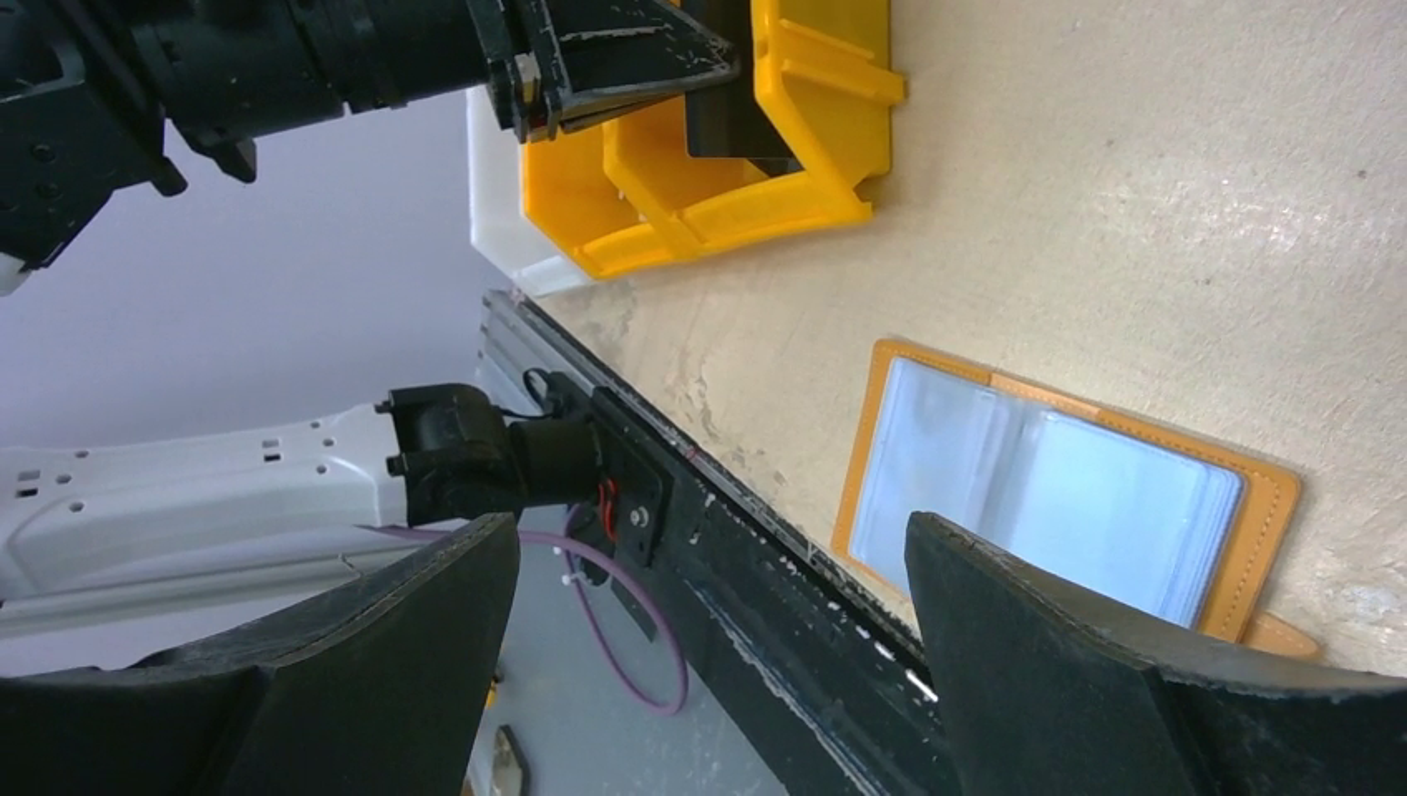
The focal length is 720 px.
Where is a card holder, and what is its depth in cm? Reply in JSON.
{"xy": [1120, 501], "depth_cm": 22.9}
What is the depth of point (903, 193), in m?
0.305
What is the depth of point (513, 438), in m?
0.497
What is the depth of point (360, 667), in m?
0.081
